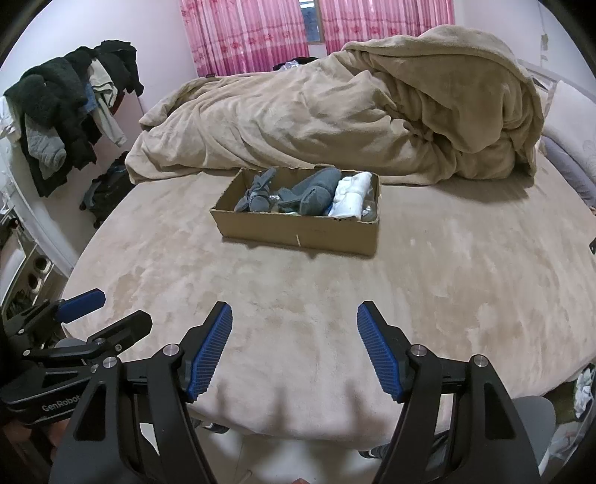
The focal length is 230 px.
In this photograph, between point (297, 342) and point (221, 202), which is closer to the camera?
point (297, 342)

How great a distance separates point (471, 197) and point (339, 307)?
396mm

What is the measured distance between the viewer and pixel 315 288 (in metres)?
0.298

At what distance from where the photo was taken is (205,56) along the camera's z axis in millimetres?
1924

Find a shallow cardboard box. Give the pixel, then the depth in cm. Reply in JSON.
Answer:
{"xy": [298, 231], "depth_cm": 31.9}

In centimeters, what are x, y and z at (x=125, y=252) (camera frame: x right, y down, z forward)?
(-37.1, 1.8, 40.5)

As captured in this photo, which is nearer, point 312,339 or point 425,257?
point 312,339

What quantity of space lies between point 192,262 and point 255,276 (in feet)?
0.403

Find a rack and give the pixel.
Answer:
(67,111)

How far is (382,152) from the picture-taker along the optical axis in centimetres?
40.2

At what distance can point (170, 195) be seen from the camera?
531 mm

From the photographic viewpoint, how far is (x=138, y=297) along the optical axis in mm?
324

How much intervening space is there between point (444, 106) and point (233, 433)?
1.019m

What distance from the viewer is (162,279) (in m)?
0.342

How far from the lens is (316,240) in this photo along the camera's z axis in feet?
1.065

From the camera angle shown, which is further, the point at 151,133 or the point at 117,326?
the point at 151,133

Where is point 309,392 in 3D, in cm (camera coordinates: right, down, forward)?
(1.7, 16.6, 21.7)

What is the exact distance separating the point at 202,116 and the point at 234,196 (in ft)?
0.981

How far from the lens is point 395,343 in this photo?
81 mm

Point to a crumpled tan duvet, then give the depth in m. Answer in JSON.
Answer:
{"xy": [335, 111], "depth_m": 0.381}
